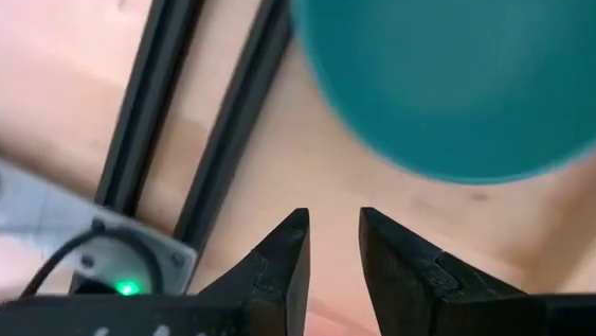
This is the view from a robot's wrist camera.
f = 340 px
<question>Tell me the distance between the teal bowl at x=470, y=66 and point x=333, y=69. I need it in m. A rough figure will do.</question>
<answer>My estimate is 0.08 m.</answer>
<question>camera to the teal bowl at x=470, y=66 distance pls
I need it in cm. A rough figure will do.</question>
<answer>About 19 cm from the camera.</answer>
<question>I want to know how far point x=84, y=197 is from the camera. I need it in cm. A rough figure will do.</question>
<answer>I'd say 22 cm.</answer>
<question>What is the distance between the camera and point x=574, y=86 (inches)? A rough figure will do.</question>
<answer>Roughly 6 in from the viewpoint.</answer>
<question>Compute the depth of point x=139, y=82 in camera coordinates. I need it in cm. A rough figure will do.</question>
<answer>Depth: 20 cm.</answer>
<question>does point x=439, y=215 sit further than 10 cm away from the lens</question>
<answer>Yes.</answer>
